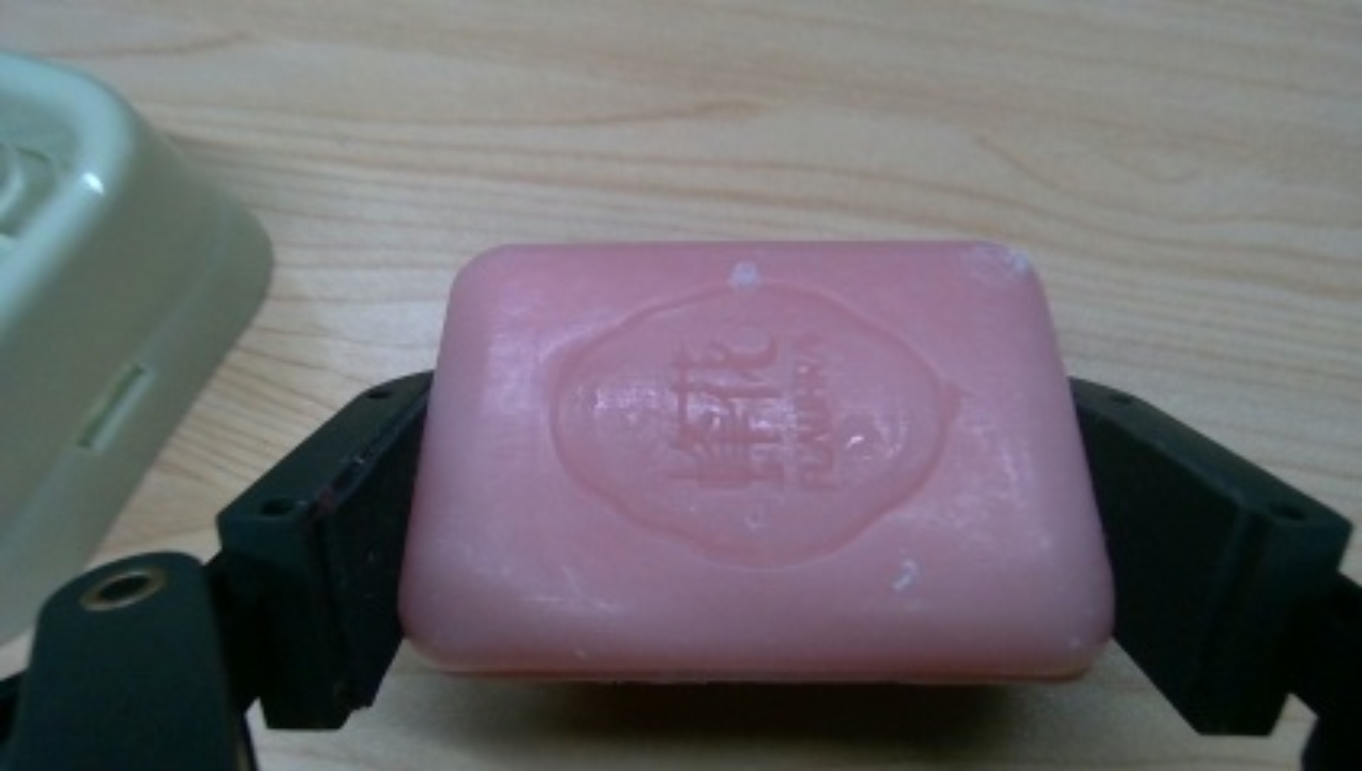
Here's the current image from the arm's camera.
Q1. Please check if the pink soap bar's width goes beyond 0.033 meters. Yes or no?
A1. yes

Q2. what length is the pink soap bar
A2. 0.069 meters

